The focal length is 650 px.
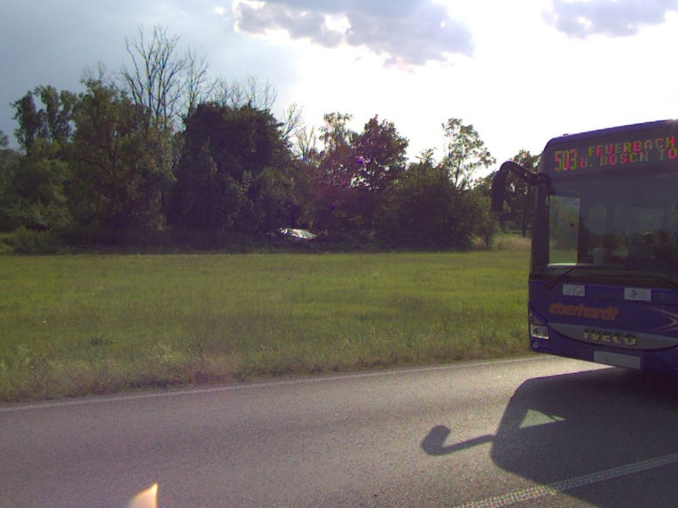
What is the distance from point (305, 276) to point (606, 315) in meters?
20.0

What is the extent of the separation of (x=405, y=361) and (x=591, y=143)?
148 inches

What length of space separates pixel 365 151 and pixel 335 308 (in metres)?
52.3

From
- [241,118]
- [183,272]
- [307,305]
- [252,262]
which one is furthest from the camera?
[241,118]

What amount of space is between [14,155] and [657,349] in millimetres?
45209

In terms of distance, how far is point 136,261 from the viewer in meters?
31.4

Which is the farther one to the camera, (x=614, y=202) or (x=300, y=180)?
(x=300, y=180)

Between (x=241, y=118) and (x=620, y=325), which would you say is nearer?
(x=620, y=325)

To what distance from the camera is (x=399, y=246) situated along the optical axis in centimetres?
5347

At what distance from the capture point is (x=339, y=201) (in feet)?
214

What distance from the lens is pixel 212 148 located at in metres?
53.7

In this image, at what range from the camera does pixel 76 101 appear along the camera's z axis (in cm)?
5373

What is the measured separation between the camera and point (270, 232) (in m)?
52.1

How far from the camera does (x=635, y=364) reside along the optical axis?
8.92 metres

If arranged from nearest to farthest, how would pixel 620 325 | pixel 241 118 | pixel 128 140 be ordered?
pixel 620 325
pixel 128 140
pixel 241 118

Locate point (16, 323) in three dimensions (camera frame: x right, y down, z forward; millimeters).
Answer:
(-5679, 1188, 11130)

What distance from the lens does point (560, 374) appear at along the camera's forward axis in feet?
26.1

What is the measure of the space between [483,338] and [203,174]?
41.1m

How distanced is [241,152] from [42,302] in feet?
146

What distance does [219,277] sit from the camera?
83.3 feet

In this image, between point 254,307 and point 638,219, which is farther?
point 254,307

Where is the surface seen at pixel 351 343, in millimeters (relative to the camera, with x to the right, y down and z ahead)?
(184, 1336, 10118)

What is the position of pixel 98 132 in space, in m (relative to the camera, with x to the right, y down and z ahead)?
(-19.79, -9.64, 52.24)
